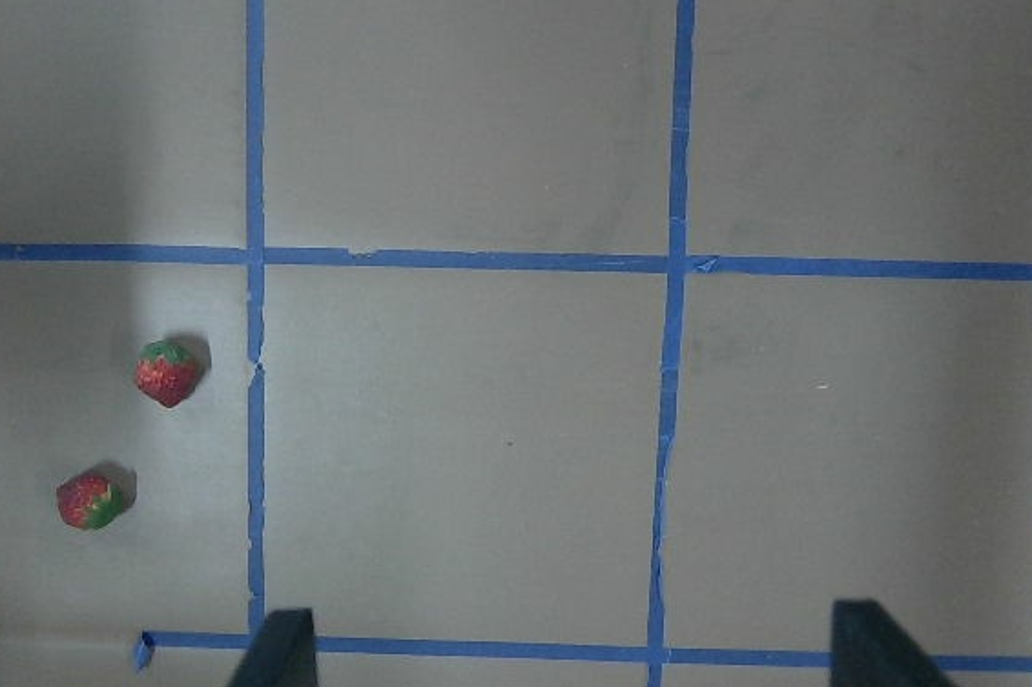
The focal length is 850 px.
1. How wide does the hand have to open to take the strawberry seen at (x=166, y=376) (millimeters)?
34 mm
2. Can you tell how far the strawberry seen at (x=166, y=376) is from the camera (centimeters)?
47 cm
